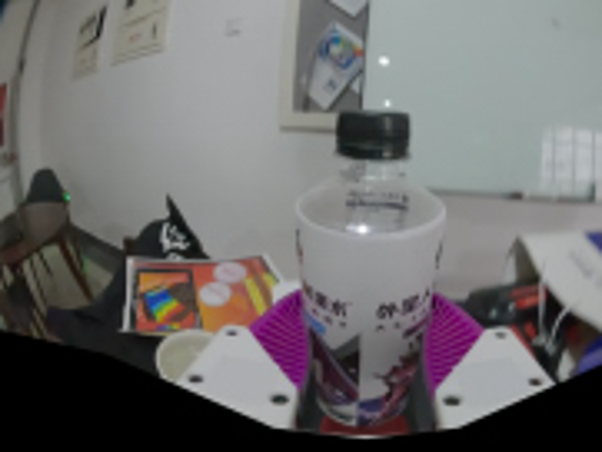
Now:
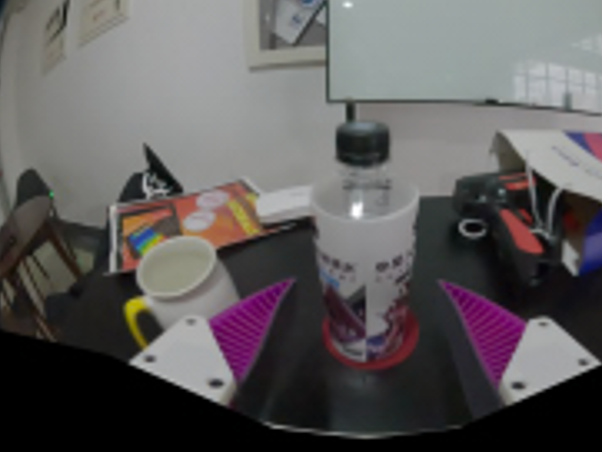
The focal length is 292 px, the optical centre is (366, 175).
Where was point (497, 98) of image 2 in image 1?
[522, 191]
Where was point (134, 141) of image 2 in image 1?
[159, 175]
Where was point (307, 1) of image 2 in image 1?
[344, 67]
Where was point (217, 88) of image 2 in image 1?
[247, 141]
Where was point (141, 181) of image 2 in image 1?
[161, 230]
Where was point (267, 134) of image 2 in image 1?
[292, 195]
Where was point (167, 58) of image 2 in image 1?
[200, 101]
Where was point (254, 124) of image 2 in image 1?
[280, 183]
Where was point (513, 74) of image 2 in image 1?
[542, 166]
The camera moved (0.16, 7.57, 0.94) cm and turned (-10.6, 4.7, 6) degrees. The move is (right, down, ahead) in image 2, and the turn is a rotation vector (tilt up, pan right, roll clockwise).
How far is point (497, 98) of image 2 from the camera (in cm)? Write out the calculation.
Same point in image 1: (522, 191)
Lens distortion: too large to triangulate
Depth ≈ 70.0 cm
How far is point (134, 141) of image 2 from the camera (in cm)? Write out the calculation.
Same point in image 1: (159, 175)
Lens distortion: too large to triangulate
Depth ≈ 114.6 cm
